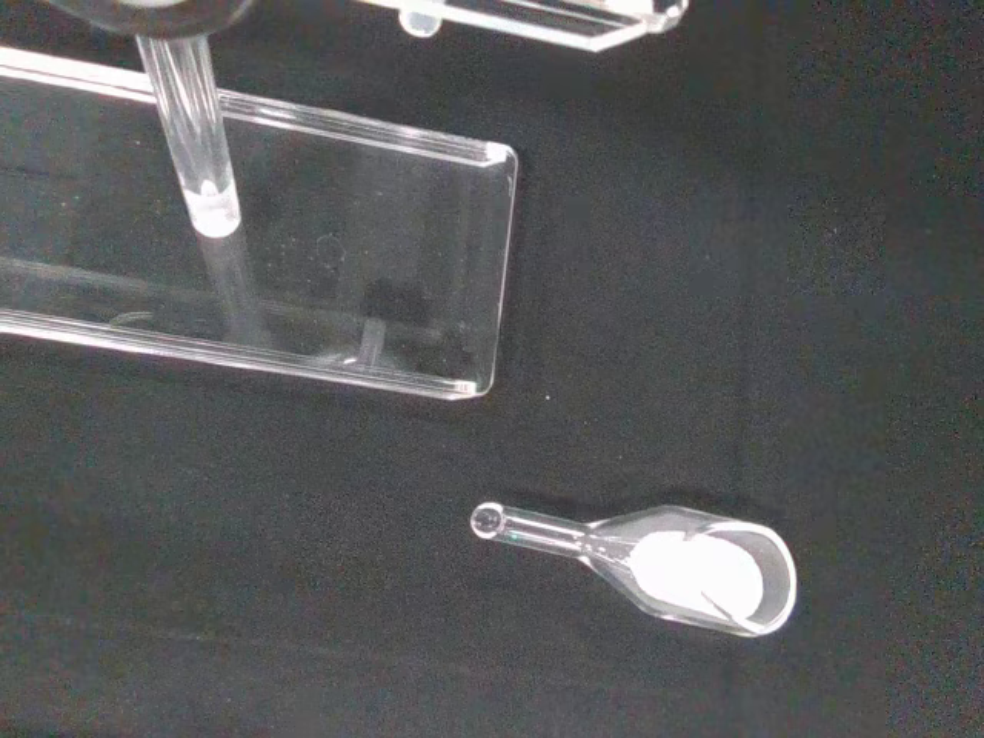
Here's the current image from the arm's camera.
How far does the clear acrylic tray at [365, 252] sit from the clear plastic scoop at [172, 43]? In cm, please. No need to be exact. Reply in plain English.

Estimated: 12 cm.

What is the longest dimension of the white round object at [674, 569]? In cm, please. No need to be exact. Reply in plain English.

Roughly 4 cm.

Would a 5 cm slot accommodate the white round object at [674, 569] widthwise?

Yes.

